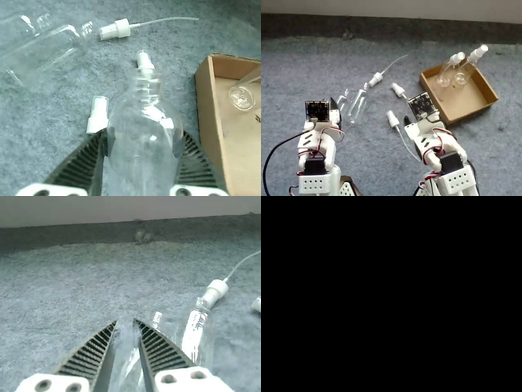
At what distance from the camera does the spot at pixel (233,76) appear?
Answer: roughly 25.5 cm
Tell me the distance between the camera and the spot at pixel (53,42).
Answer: roughly 24.5 cm
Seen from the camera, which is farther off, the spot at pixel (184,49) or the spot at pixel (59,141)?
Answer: the spot at pixel (184,49)
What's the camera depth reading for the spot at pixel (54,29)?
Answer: roughly 25.3 cm
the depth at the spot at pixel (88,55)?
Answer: roughly 24.4 cm
